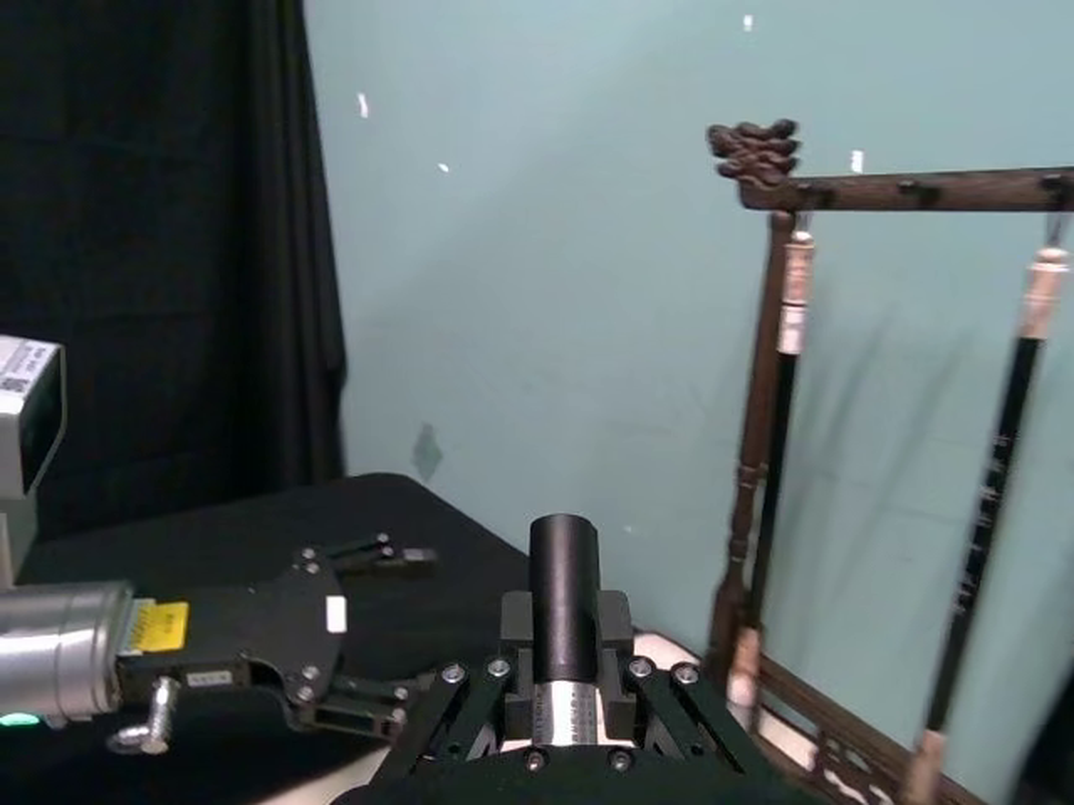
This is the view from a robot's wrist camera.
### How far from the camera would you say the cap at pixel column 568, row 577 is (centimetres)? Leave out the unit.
16.2

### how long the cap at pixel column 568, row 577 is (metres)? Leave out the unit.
0.040

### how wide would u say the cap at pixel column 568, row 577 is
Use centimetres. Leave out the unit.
1.6

